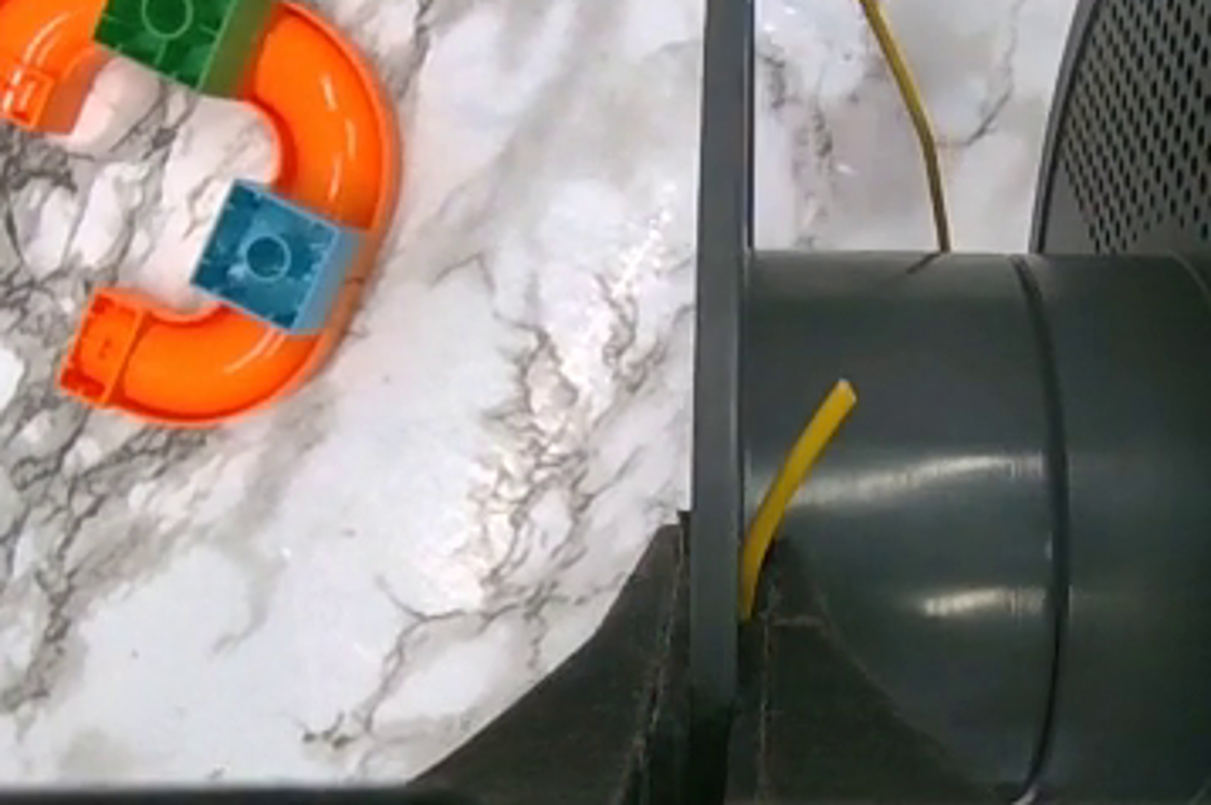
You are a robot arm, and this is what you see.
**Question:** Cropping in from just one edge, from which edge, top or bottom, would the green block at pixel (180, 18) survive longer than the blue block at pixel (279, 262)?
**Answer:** Bottom.

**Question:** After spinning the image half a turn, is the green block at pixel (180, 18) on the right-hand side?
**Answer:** Yes.

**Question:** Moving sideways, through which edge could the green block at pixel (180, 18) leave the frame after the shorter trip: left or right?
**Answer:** Left.

